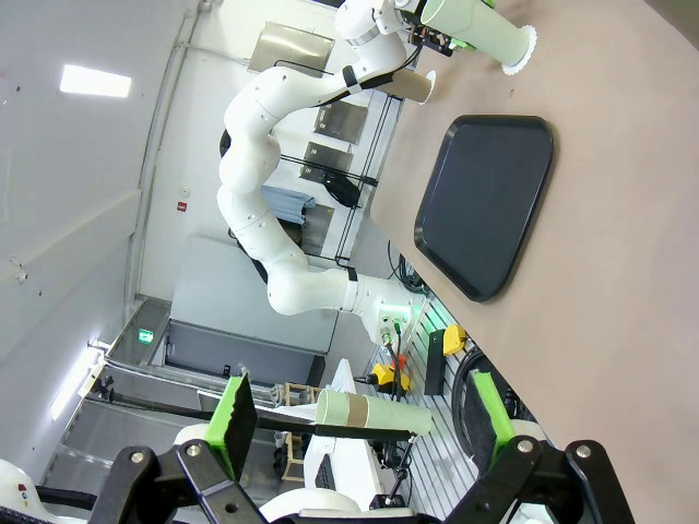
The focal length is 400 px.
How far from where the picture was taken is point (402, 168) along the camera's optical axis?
977 millimetres

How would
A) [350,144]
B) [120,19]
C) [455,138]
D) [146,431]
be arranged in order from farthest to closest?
[350,144], [146,431], [120,19], [455,138]

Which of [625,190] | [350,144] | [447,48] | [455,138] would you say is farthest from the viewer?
[350,144]

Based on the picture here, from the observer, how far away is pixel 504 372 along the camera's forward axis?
1.452 feet

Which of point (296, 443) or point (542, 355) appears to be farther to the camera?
point (296, 443)

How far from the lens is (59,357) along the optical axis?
8.786 feet

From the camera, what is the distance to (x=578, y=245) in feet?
1.207

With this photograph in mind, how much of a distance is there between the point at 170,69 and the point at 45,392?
3407 mm

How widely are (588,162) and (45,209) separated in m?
3.140

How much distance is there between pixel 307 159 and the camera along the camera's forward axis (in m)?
4.107

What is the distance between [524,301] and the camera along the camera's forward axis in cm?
43.7

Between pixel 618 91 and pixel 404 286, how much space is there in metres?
0.786

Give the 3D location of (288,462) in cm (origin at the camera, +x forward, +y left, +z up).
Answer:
(287.1, 51.2, -149.8)

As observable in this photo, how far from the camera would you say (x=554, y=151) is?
0.429m

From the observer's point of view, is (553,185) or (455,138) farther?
(455,138)

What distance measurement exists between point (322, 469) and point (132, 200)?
3659mm

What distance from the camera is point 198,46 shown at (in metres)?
3.588

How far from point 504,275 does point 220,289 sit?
437.7cm

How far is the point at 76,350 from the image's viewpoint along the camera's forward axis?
300.6cm

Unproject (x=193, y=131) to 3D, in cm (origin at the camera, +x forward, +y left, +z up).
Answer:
(392.3, 175.5, 156.1)

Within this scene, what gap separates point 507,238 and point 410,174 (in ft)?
1.527

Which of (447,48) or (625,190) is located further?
(447,48)

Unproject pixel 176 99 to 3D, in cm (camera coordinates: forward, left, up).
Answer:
(377.1, 195.0, 191.2)
